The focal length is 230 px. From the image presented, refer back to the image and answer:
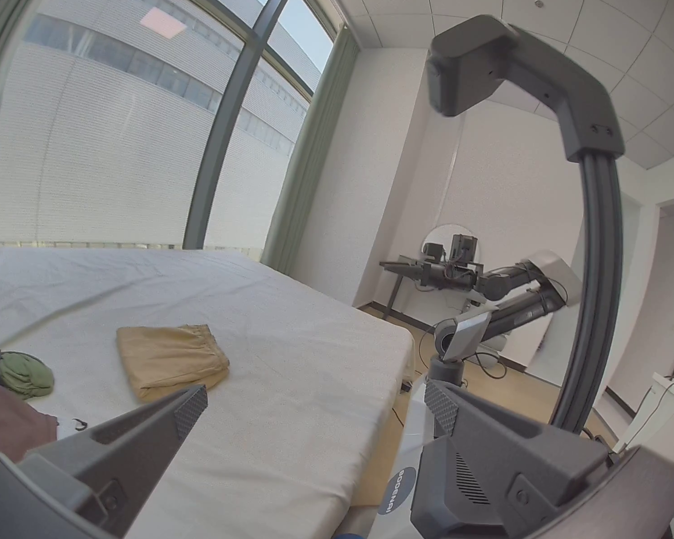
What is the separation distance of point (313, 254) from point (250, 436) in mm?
2079

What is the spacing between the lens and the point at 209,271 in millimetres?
1155

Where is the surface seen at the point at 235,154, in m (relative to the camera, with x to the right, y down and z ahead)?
(-0.761, -0.887, 1.568)

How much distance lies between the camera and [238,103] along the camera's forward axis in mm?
1323

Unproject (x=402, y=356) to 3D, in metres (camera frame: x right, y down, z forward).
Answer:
(0.287, 0.373, 0.970)

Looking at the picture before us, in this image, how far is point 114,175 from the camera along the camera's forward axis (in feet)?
2.962

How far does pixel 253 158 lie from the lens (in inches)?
68.30

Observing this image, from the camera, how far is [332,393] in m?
0.599

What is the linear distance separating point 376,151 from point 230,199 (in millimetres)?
1442

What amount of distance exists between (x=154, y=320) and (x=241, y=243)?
4.756 feet

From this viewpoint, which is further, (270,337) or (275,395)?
(270,337)

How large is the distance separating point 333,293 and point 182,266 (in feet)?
5.010

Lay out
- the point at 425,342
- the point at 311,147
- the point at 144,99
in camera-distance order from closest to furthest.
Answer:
the point at 144,99, the point at 311,147, the point at 425,342

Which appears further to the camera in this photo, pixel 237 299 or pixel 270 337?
pixel 237 299

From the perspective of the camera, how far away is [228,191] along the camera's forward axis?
163.7 cm

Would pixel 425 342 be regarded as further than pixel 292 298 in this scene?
Yes

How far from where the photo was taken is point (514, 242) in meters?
2.352

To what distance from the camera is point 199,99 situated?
1184 mm

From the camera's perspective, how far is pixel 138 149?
3.207 feet

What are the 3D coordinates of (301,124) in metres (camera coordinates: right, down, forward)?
(-0.329, -1.448, 2.075)

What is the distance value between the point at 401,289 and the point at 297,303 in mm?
1882

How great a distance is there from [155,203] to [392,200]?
205.1 cm

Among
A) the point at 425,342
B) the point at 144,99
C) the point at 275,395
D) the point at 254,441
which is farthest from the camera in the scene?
the point at 425,342
